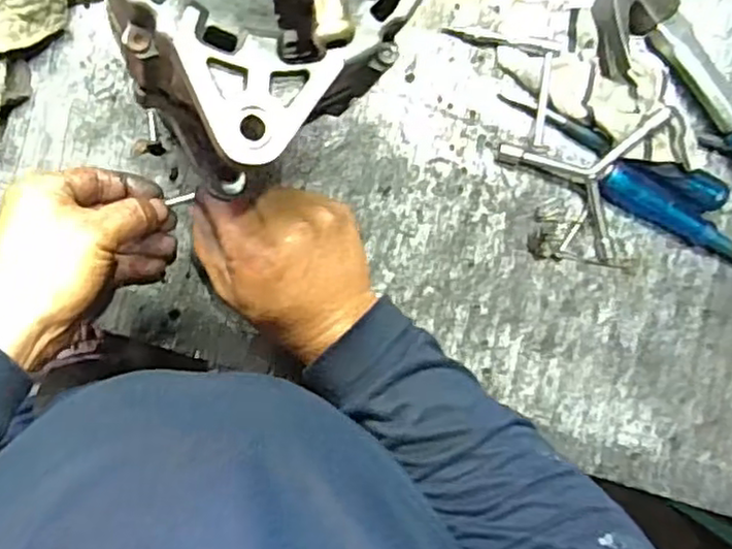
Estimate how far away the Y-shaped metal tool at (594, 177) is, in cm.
53.7
